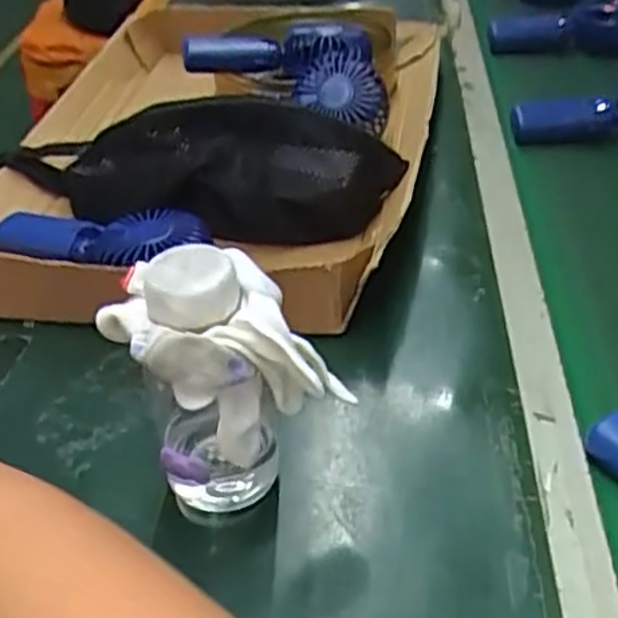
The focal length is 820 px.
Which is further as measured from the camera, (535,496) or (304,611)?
(535,496)

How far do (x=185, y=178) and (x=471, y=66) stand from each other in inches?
16.06

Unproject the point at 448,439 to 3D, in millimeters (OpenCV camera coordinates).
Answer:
(82, 76, 476)

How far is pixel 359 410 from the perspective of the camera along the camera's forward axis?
0.503 meters

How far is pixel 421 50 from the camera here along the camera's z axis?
2.960 feet

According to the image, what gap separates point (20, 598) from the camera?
28.5cm

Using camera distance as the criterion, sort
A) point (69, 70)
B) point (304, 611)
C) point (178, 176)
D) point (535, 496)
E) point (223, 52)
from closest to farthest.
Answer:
point (304, 611) → point (535, 496) → point (178, 176) → point (223, 52) → point (69, 70)

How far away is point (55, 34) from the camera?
145.9cm

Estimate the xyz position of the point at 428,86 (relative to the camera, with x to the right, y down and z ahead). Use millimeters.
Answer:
(132, -246, 919)

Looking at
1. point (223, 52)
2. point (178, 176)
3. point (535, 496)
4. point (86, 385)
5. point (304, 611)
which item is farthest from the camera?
point (223, 52)

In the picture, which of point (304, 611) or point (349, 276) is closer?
point (304, 611)

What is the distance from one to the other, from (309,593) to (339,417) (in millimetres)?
120

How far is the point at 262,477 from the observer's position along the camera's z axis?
47.4 cm

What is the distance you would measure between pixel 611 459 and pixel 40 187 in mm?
498

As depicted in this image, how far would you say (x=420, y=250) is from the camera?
620mm

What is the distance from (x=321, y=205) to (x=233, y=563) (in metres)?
0.288

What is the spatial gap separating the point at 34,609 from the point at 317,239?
1.325 ft

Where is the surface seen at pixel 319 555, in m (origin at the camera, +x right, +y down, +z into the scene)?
(0.006, 0.130, 0.423)

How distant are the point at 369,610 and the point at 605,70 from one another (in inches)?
30.89

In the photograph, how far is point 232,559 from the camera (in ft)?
1.399

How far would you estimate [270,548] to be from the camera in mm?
428

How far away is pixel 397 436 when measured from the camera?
47.9cm

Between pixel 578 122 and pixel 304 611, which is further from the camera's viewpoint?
pixel 578 122
